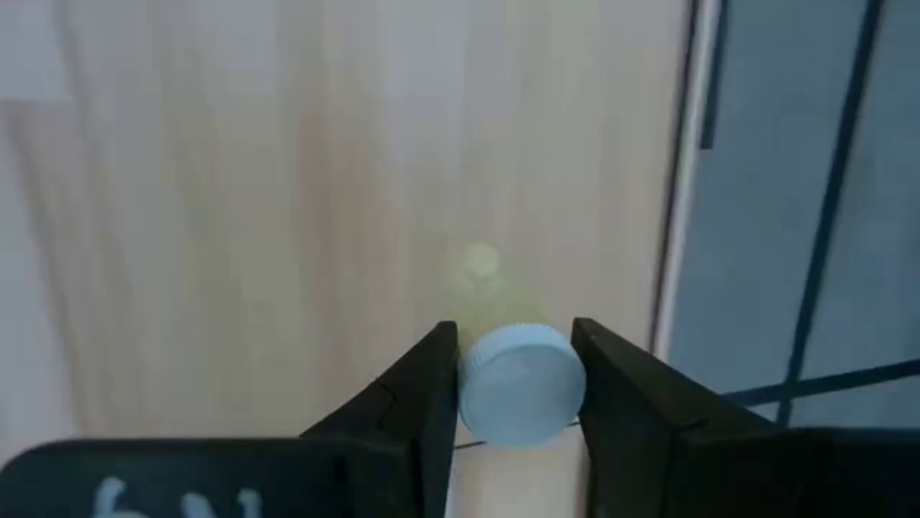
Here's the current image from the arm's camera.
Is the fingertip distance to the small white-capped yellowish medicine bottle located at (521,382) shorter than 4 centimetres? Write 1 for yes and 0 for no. 1
